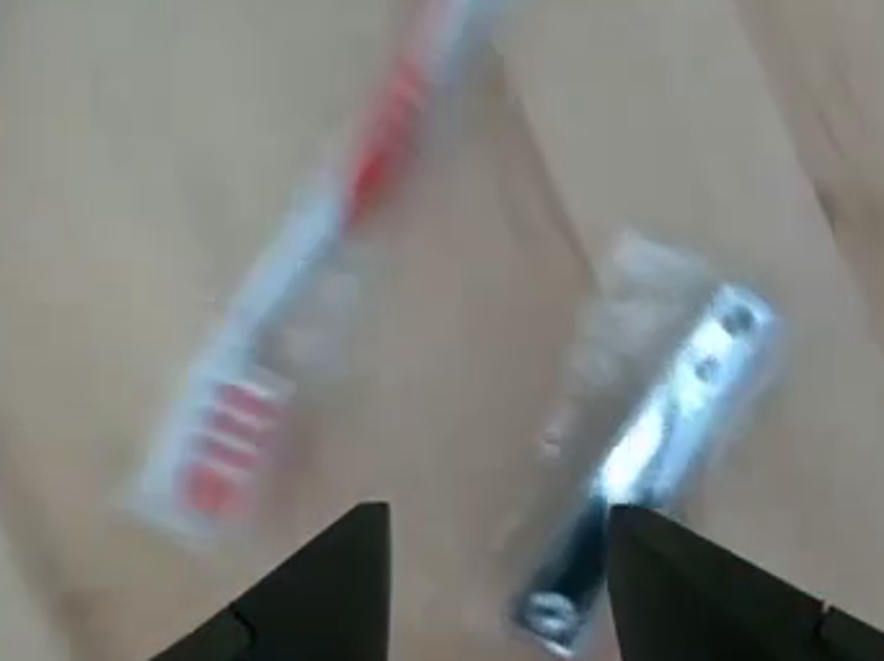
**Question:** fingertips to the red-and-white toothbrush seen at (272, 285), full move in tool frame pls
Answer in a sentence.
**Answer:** For the jaws to reach the red-and-white toothbrush seen at (272, 285), they need to travel 4.1 cm left, 2.1 cm up and 6.6 cm forward.

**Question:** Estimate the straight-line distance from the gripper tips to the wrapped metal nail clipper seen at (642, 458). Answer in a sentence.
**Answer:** Right now, the wrapped metal nail clipper seen at (642, 458) is 6.5 cm from the gripper tips.

